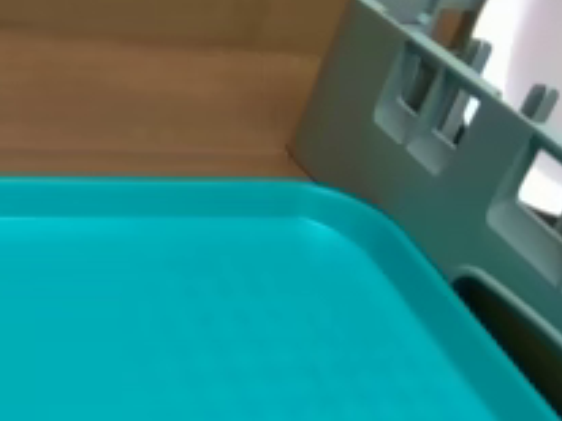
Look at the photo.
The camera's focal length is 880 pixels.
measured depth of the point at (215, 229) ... 0.442 metres.
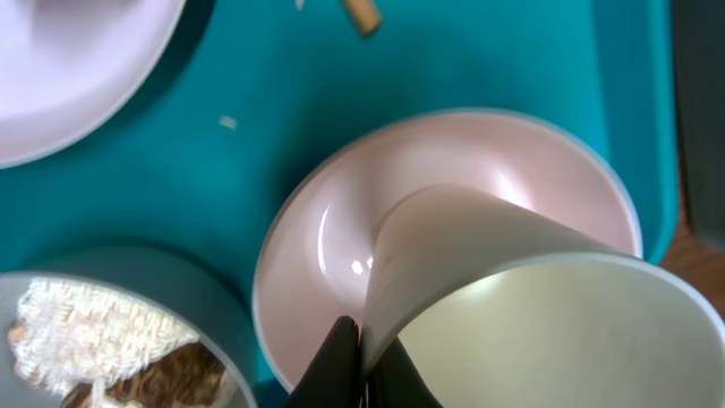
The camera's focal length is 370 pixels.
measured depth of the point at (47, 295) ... 0.146 metres.
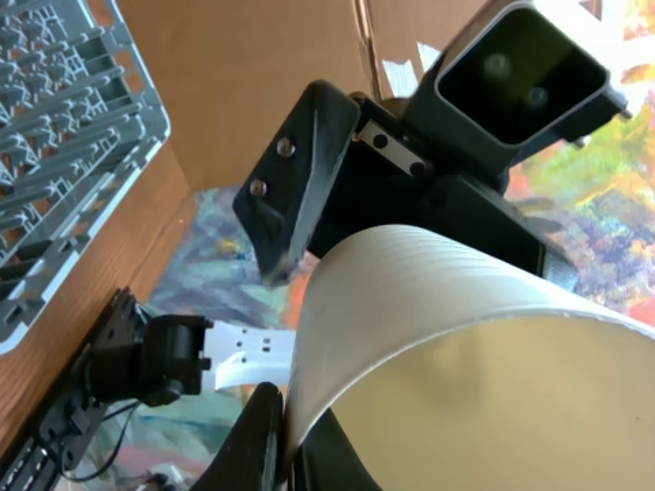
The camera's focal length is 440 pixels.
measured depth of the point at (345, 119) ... 0.163 metres.
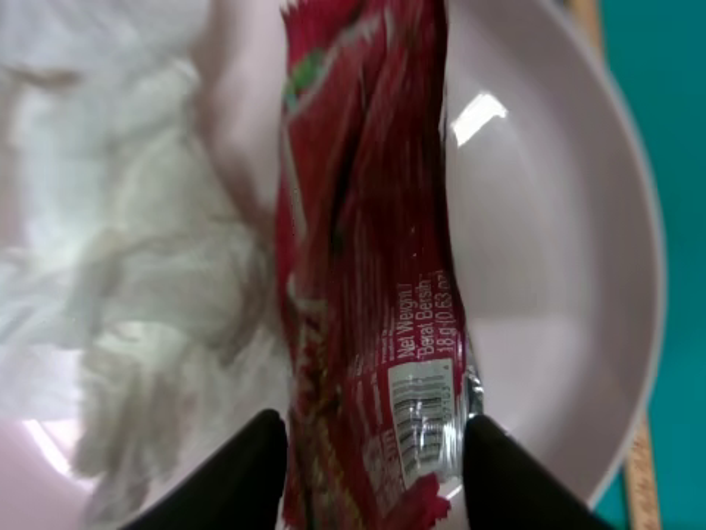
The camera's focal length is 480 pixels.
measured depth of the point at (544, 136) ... 0.117 metres.
